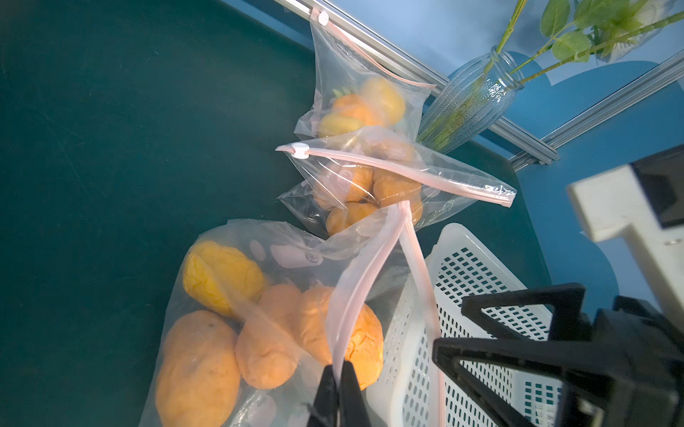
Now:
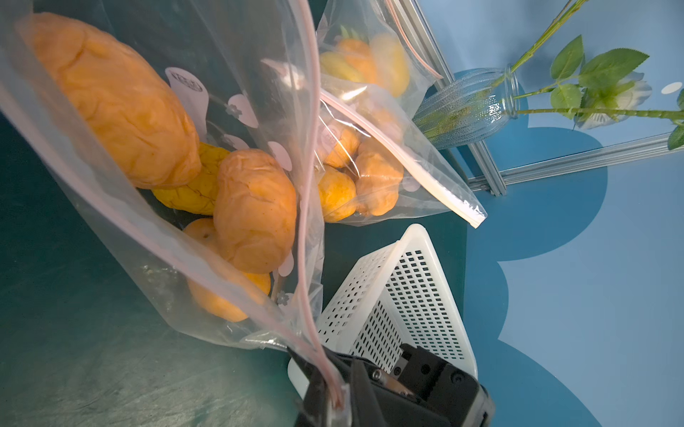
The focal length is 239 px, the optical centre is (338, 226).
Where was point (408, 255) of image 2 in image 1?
[456, 256]
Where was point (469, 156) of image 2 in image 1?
[497, 138]
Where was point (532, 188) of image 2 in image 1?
[589, 141]
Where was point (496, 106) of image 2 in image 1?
[495, 87]
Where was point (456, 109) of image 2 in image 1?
[459, 105]
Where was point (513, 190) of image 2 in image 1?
[565, 151]
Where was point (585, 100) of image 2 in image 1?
[600, 36]
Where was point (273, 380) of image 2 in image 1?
hidden
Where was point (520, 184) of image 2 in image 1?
[572, 142]
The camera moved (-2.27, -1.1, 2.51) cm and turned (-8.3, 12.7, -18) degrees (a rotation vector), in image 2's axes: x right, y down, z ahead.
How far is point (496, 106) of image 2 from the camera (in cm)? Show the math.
Match in image 1: (495, 87)
Lens distortion: small, but non-square pixels can throw off triangulation
Depth: about 35.0 cm
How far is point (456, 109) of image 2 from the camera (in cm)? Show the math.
Match in image 1: (459, 105)
Lens distortion: small, but non-square pixels can throw off triangulation
Depth: about 37.7 cm
